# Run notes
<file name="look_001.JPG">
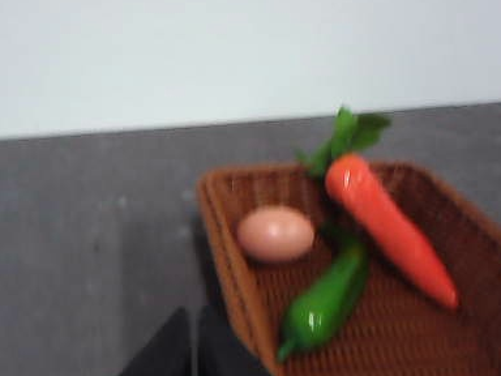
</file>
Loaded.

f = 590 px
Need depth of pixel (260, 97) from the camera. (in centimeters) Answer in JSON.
{"result_cm": 77.3}
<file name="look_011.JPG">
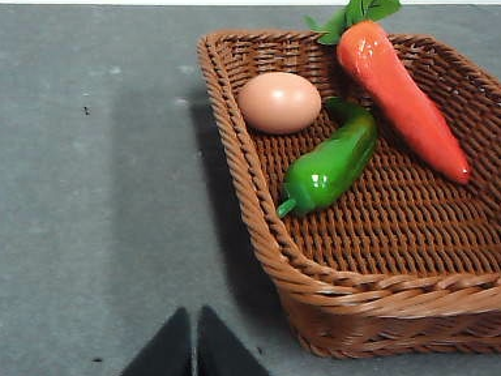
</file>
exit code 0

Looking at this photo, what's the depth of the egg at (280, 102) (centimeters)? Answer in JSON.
{"result_cm": 40.8}
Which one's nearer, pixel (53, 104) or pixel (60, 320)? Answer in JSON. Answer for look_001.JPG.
{"result": "pixel (60, 320)"}
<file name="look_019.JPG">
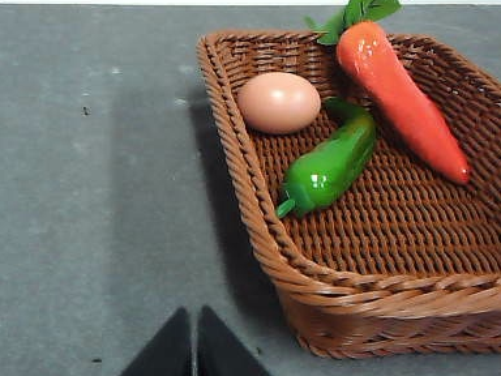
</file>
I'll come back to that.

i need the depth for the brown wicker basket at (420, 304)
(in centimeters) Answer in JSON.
{"result_cm": 22.2}
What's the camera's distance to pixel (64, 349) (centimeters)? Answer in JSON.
{"result_cm": 26.1}
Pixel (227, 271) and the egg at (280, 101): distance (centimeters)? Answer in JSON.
{"result_cm": 14.1}
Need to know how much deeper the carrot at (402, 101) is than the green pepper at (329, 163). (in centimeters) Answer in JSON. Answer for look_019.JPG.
{"result_cm": 6.9}
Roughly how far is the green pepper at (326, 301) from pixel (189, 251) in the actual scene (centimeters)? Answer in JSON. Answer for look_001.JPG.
{"result_cm": 15.6}
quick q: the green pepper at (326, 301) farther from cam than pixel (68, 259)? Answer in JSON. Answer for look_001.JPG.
{"result": false}
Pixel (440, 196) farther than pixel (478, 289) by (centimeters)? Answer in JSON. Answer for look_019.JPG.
{"result_cm": 15.1}
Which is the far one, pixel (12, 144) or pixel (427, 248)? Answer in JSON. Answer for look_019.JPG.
{"result": "pixel (12, 144)"}
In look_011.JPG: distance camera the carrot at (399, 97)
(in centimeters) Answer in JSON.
{"result_cm": 41.2}
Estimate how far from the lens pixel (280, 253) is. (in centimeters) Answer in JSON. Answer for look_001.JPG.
{"result_cm": 44.2}
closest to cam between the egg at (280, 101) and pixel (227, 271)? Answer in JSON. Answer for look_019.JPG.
{"result": "pixel (227, 271)"}
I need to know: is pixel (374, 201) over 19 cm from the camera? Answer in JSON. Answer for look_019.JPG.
{"result": true}
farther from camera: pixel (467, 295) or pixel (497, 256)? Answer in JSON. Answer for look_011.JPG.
{"result": "pixel (497, 256)"}
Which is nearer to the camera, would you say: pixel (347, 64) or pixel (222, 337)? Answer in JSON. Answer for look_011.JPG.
{"result": "pixel (222, 337)"}
